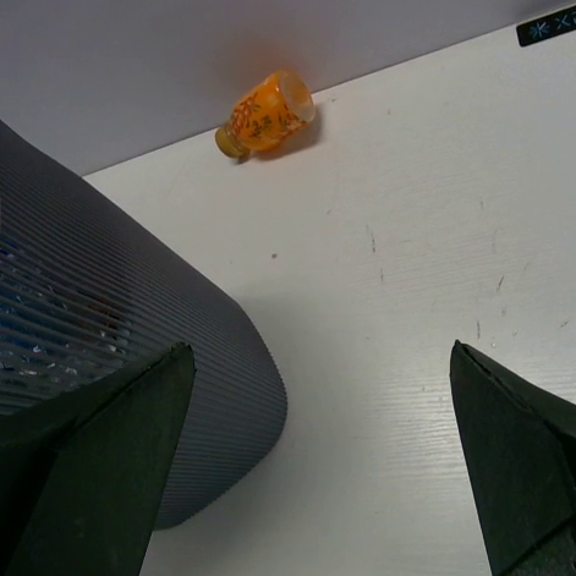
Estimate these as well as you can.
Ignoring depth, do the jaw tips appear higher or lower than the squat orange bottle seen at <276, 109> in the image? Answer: In the image, the jaw tips appear lower than the squat orange bottle seen at <276, 109>.
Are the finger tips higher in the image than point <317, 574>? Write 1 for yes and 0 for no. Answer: 1.
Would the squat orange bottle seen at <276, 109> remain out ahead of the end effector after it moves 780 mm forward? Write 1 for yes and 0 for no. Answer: 0
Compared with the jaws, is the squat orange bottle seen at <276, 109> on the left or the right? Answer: I'd say left.
